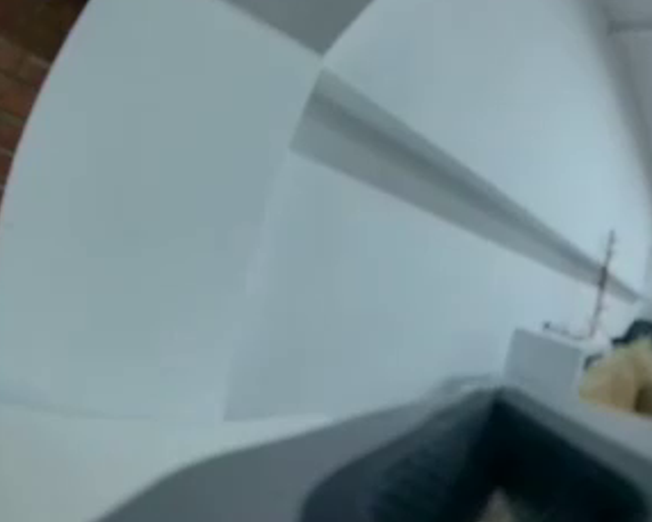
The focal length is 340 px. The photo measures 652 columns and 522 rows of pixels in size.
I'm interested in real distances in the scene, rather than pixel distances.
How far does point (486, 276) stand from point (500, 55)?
33.92 inches

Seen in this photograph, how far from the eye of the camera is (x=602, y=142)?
4.818 ft

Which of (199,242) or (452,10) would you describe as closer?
(199,242)

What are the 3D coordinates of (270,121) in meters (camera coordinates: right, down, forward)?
(-0.107, -0.235, 0.606)

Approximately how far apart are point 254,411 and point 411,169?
30.66 inches

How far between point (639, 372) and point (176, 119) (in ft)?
2.061

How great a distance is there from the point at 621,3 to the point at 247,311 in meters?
2.423

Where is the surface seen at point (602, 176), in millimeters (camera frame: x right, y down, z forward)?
(1612, -501, 1544)

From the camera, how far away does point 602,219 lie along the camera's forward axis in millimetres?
1627

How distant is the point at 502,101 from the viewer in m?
0.934

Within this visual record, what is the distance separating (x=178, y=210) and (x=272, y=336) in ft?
1.344

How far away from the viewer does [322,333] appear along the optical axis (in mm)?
948

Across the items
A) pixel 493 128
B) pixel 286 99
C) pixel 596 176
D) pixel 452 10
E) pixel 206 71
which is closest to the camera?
pixel 206 71

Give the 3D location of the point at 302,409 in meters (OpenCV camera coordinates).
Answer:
(-0.081, 0.392, 0.952)

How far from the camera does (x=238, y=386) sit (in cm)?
85.3

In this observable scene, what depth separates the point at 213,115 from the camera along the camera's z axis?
560 mm

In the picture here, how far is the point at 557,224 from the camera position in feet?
4.192

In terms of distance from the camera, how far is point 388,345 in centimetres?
107.1

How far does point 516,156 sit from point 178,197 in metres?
1.015

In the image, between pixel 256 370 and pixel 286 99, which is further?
pixel 256 370

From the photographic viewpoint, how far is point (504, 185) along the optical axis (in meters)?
1.013

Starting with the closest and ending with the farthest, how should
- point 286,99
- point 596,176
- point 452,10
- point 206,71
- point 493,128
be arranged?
point 206,71 → point 286,99 → point 452,10 → point 493,128 → point 596,176
